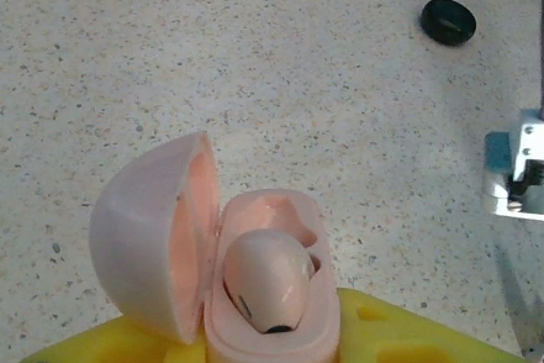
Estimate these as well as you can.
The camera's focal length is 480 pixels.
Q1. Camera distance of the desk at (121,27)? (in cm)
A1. ~33.9 centimetres

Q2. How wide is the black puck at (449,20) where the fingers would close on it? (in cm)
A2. ~4.9 centimetres

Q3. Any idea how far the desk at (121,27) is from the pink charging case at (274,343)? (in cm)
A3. ~31.2 centimetres

